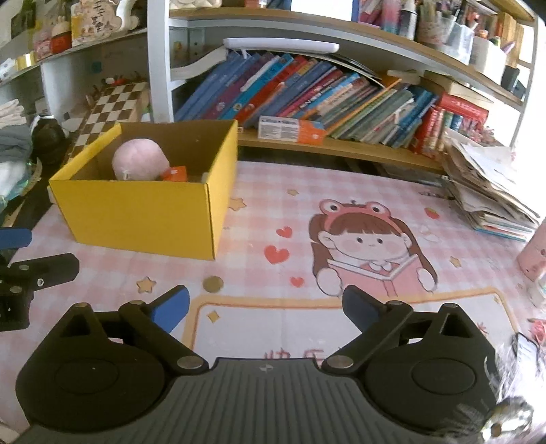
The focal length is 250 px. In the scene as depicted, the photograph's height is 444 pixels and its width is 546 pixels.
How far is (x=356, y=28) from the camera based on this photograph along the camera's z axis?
36.3 centimetres

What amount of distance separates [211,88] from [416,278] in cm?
56.5

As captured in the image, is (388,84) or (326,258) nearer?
(326,258)

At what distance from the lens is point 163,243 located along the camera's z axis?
314mm

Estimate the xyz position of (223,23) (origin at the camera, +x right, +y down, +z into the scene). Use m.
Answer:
(-0.092, -0.471, 0.443)

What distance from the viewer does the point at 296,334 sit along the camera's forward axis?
0.858 ft

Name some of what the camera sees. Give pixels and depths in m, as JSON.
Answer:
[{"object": "pink plush toy", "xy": [140, 163], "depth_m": 0.318}, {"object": "orange packet", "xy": [175, 173], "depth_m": 0.386}, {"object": "small round coin", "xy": [212, 283], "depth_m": 0.305}, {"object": "yellow cardboard box", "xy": [143, 219], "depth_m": 0.286}]

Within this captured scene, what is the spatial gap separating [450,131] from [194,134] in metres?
0.640

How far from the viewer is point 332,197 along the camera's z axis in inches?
18.21

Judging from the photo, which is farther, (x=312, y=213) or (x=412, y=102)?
(x=412, y=102)

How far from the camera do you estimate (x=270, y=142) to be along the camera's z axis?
0.538m

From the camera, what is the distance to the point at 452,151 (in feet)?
1.561

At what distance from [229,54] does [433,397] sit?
617mm

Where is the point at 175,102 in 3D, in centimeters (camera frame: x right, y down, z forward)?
(-21.6, -30.3, 54.2)

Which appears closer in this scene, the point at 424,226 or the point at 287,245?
the point at 287,245

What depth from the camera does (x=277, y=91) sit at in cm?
51.6

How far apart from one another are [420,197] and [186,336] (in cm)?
54.3

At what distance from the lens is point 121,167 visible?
0.307m
